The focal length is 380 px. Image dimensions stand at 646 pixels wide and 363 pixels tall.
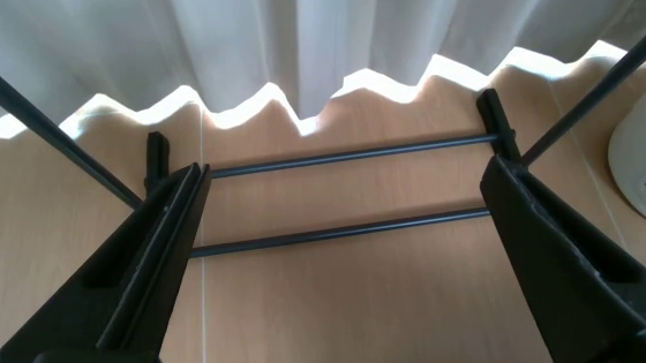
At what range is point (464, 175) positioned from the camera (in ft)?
2.656

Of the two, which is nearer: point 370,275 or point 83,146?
point 370,275

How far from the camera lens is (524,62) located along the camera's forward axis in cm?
92.8

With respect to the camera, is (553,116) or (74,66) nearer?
(74,66)

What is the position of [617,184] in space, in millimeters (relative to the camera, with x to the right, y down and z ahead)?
(624, 8, 795)

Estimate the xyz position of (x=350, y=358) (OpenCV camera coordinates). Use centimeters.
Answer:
(4.9, 31.8, 66.5)

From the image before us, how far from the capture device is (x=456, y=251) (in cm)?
74.1

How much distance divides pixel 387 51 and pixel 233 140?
38.8cm

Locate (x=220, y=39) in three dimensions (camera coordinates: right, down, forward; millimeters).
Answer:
(-183, -255, 674)

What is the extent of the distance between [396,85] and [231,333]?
0.646 metres

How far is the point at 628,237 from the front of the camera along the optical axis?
0.748 metres

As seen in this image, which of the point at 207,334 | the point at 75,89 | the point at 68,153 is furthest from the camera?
the point at 75,89

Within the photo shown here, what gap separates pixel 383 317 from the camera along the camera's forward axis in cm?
69.3

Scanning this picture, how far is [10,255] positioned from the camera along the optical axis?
74.9 cm

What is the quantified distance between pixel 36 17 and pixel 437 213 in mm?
814

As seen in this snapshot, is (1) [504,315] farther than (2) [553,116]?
No

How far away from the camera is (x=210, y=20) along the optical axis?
0.632 metres

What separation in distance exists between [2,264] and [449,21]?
1.040m

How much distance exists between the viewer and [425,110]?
2.903ft

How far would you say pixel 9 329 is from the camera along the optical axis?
0.688 meters

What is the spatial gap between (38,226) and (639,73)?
1414 millimetres

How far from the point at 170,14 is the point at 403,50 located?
0.449 metres

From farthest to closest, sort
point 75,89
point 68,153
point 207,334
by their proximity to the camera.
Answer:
point 75,89 > point 207,334 > point 68,153
